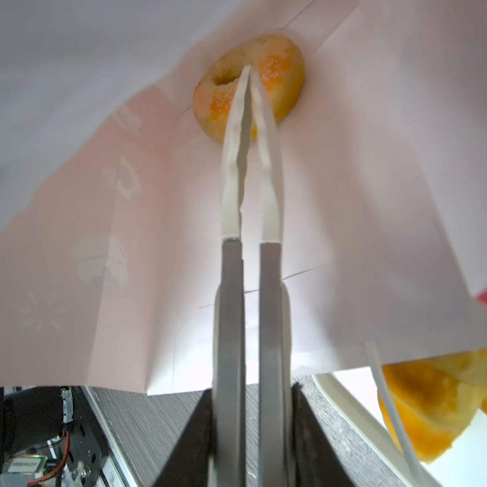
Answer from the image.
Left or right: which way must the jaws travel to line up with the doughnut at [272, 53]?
right

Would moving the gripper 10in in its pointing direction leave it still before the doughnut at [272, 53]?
no

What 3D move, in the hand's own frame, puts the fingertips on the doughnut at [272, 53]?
0.6in to the right; 4.4in up; 5.8in forward

